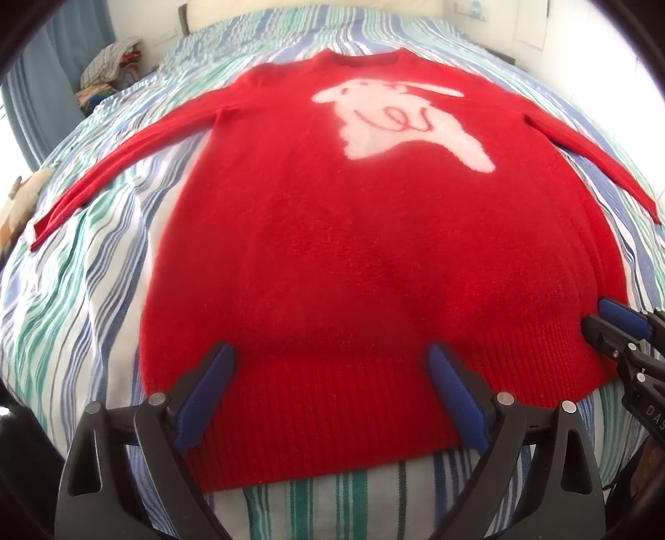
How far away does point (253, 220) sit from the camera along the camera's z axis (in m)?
0.131

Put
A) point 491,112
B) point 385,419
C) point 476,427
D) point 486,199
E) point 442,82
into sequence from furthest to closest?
point 442,82, point 491,112, point 486,199, point 385,419, point 476,427

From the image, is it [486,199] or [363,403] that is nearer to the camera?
[363,403]

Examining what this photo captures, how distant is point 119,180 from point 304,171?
0.677 ft

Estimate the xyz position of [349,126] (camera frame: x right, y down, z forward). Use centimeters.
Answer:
(1.6, -11.8, 17.9)

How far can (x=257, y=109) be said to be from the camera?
0.692ft

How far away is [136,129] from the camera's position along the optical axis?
0.265 m

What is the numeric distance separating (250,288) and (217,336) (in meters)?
0.026

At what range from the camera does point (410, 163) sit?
0.482 feet

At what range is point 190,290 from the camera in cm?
11.0

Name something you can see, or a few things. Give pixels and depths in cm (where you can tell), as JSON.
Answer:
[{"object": "bed", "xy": [83, 265]}, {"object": "red sweater", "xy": [373, 249], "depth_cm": 11.8}]

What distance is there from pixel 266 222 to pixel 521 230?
0.467 ft

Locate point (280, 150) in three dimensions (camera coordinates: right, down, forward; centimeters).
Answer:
(-3.6, -9.0, 16.8)

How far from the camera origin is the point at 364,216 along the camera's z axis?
0.128 meters

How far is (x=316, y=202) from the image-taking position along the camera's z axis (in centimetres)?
13.6

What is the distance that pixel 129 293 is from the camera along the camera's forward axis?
0.373 feet

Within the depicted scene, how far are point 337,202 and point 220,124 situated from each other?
16.4cm

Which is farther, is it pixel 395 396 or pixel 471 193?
pixel 471 193
